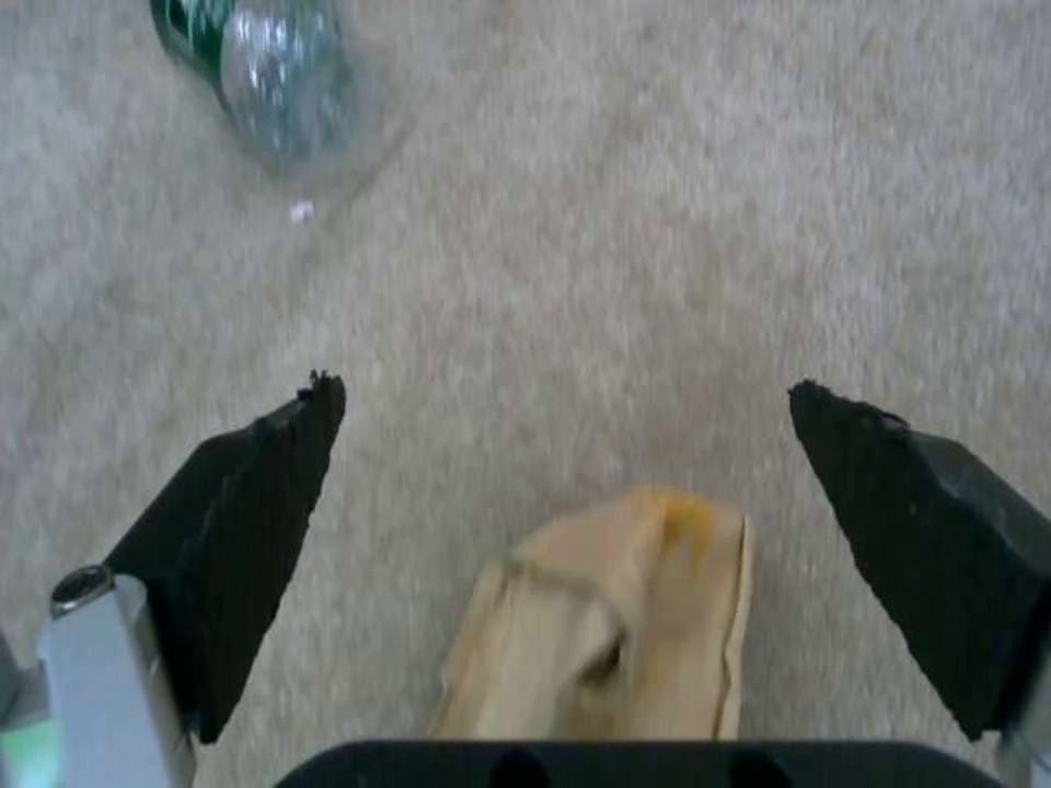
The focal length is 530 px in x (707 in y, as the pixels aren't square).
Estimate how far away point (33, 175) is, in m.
0.266
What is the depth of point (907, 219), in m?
0.225
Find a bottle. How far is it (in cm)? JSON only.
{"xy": [257, 66], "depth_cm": 20.9}
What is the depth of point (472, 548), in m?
0.197
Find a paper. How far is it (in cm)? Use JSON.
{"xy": [613, 624], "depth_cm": 12.6}
